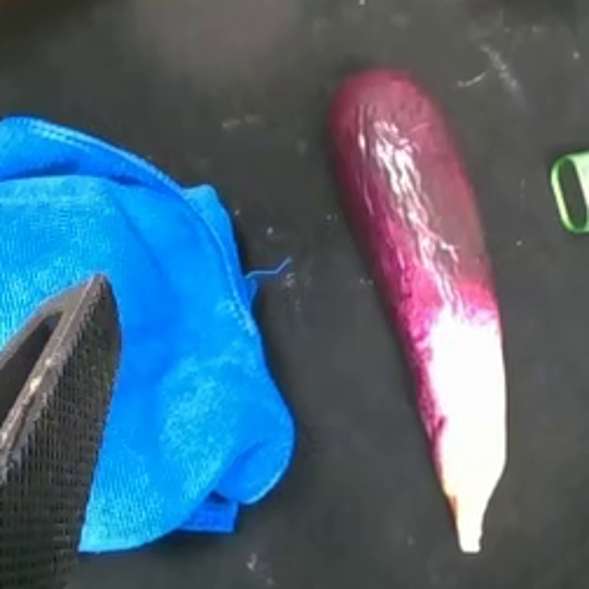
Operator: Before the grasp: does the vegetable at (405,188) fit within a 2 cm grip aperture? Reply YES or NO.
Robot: NO
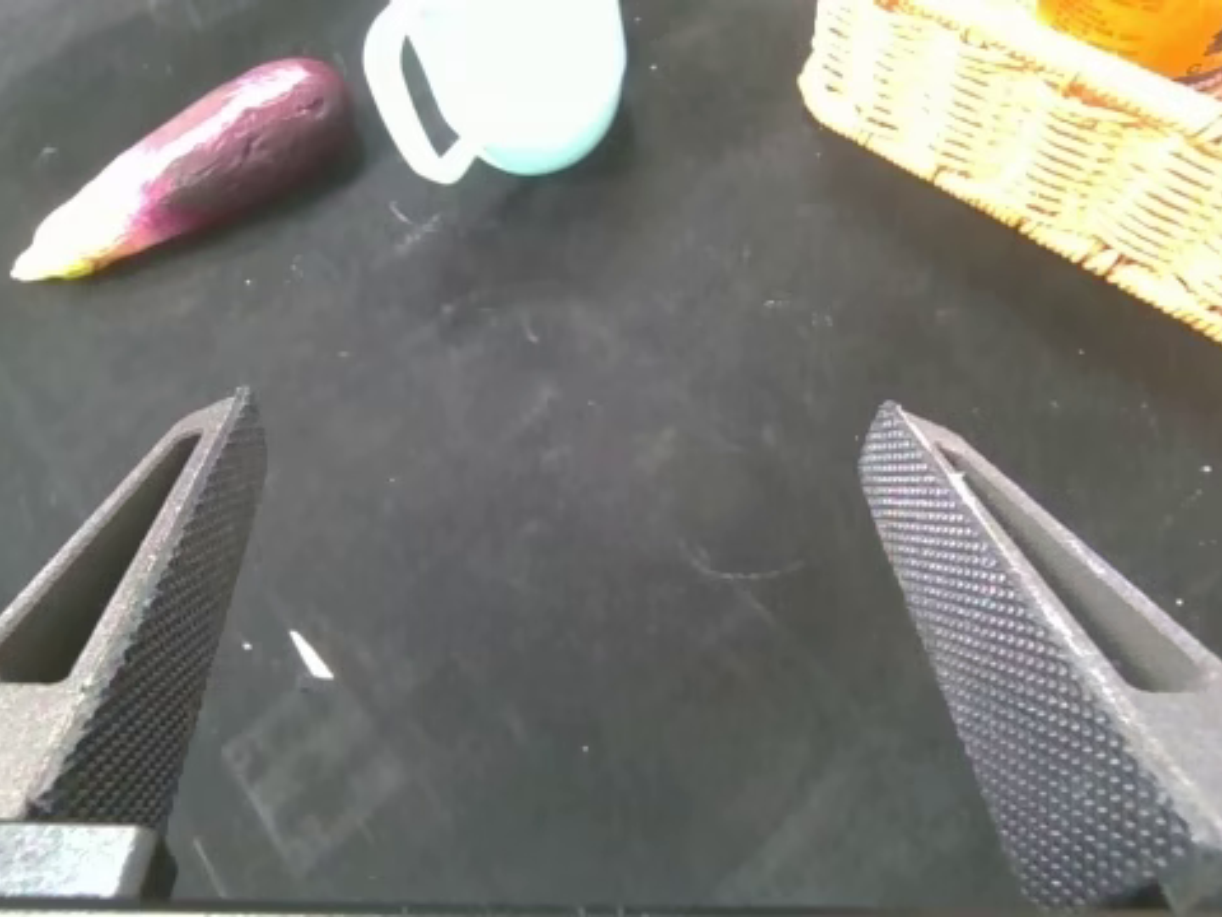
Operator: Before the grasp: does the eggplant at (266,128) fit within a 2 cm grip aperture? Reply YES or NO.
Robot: NO
